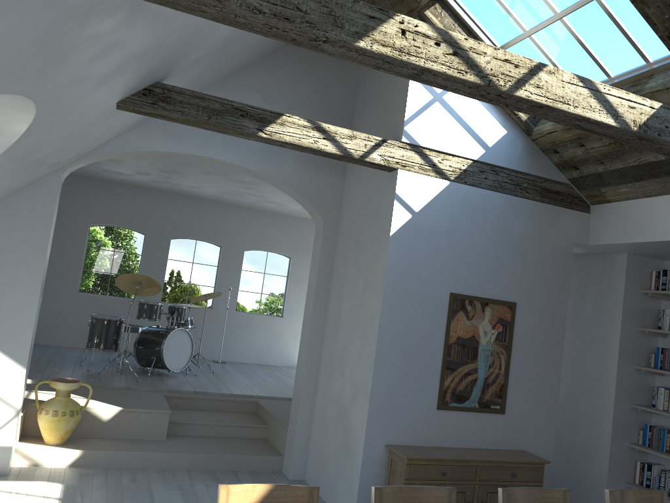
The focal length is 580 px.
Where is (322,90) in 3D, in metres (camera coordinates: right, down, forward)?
(-0.14, -1.73, 6.24)

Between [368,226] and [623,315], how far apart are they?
2863mm

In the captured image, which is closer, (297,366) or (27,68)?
(27,68)

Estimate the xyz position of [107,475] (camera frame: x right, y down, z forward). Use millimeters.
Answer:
(-2099, 2069, 5356)

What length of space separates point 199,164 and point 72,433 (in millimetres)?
3656

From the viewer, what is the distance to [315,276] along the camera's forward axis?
6.20 meters

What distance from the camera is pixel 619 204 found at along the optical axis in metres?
5.58

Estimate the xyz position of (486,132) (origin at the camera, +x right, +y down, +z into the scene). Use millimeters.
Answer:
(1425, -1117, 5458)

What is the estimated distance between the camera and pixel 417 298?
5.13m

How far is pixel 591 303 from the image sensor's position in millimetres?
6397

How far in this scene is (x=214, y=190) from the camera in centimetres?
971

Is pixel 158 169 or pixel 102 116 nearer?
pixel 102 116

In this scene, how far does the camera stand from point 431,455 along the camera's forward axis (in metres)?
4.80

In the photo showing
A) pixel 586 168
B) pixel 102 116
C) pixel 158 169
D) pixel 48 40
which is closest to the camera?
pixel 48 40

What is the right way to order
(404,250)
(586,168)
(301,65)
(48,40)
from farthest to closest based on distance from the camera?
(301,65) → (586,168) → (404,250) → (48,40)

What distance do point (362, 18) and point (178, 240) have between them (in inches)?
336

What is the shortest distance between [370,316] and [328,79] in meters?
2.69

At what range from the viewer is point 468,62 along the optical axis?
306 cm

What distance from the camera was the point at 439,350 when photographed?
204 inches

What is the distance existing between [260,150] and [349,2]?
10.7 feet

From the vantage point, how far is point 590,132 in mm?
3579

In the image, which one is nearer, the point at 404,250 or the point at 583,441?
the point at 404,250

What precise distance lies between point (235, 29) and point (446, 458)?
12.4 feet
